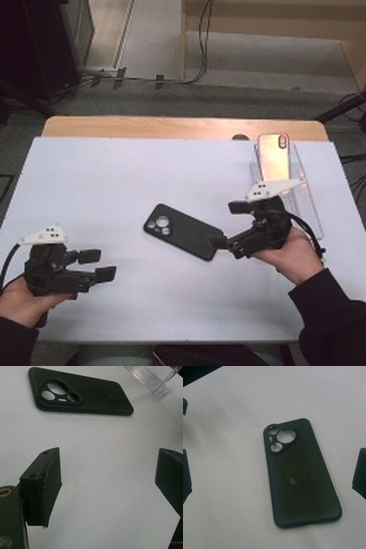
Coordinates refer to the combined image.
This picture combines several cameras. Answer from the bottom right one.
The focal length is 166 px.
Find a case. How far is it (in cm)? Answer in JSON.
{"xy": [300, 477], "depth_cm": 21.4}
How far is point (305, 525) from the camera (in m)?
0.188
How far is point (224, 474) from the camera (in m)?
0.259
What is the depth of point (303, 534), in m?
0.184
